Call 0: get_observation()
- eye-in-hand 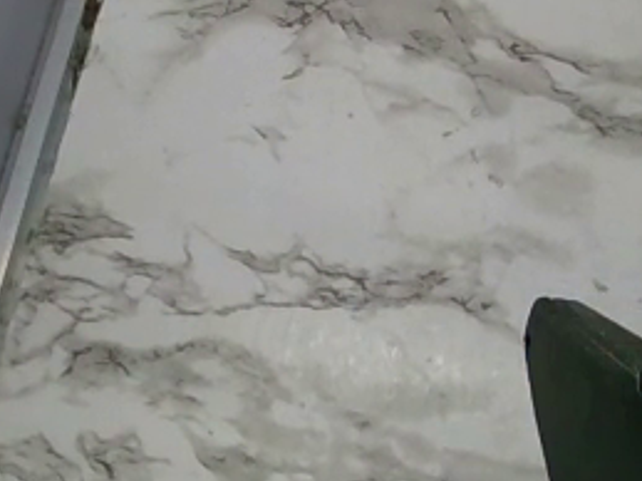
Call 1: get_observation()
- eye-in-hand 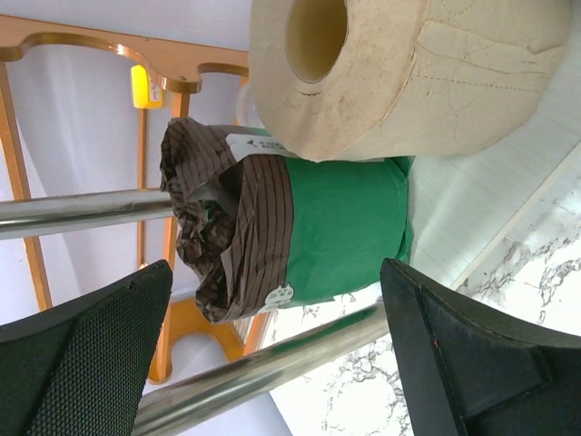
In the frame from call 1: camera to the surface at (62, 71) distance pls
36.7 cm

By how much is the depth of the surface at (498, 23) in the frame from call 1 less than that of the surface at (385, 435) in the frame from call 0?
22.4 cm

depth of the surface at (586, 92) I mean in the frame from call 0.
37.0 cm

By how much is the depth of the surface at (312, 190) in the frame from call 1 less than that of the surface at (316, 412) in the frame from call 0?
15.9 cm

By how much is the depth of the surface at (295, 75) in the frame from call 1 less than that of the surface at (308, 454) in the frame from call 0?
18.9 cm

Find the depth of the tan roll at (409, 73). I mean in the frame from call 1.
11.5 cm

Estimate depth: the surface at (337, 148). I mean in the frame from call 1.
14.8 cm

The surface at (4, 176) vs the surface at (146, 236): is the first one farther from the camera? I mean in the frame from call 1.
No

